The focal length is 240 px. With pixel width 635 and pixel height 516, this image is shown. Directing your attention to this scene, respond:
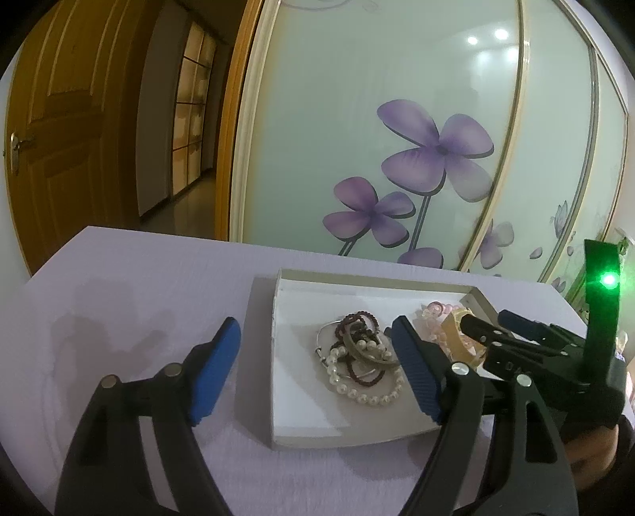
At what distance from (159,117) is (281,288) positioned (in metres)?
2.181

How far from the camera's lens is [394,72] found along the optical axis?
1.543 ft

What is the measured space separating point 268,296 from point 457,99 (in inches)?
28.49

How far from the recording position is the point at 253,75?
1.481 ft

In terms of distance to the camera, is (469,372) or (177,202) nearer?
(469,372)

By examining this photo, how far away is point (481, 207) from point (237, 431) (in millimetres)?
897

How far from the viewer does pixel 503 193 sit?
2.271 ft

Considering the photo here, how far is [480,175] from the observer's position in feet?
2.082

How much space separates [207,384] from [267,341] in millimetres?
144

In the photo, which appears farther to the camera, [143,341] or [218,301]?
[218,301]

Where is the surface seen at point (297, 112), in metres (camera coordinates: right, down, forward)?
(-0.047, -0.364, 0.528)

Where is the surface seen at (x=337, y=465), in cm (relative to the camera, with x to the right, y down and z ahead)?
(1.4, 14.4, 12.4)

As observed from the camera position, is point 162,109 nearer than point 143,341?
No

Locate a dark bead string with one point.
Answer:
(359, 322)

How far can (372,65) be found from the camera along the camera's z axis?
18.17 inches

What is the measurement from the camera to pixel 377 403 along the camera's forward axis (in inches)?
6.79

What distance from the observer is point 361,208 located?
0.682 meters

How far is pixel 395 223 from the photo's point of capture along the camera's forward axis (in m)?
0.714

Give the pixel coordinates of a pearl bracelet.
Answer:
[369,391]
